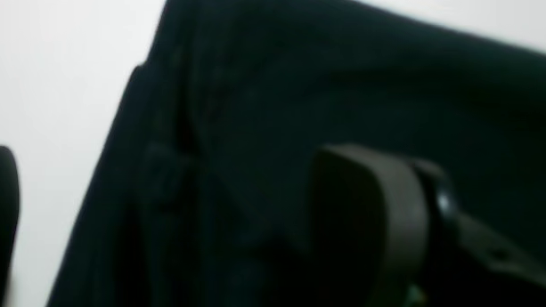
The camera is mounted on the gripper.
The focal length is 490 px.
(1) Tell me the distance from the viewpoint to the surface at (x=21, y=138). Report lengths in cm. Number only.
Solution: 14.7
(2) Verify: the surface at (x=66, y=230) has smaller depth from the camera than the surface at (x=312, y=51).
Solution: yes
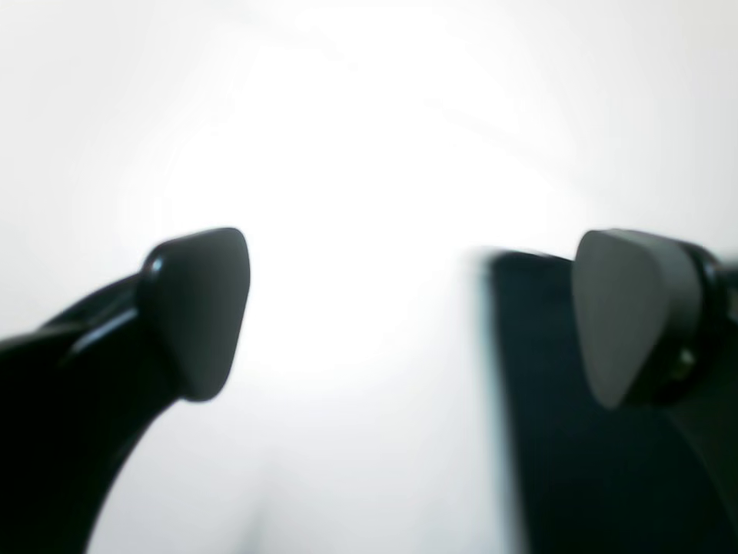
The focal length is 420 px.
(3) Tell me the distance from the viewpoint to the surface at (x=481, y=26). Report lengths in cm. Number only.
Solution: 32.3
(4) Verify: the surface at (x=384, y=56) has smaller depth from the camera than the surface at (x=380, y=396).
Solution: no
